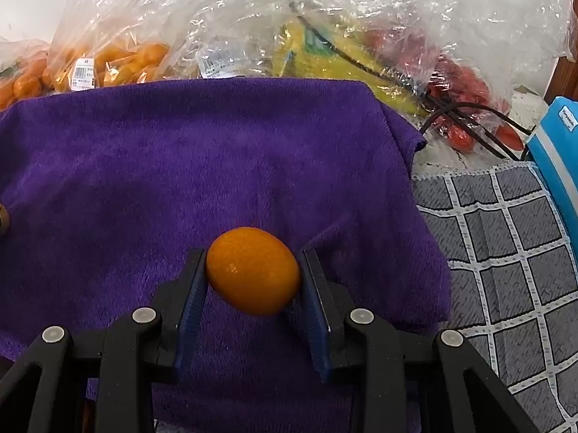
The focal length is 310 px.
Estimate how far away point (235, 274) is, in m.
0.100
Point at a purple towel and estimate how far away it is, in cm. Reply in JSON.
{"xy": [110, 181], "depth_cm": 19.8}
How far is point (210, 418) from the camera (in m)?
0.079
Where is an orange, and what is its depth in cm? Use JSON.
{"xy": [251, 267], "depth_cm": 10.0}
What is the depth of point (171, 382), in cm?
6.4
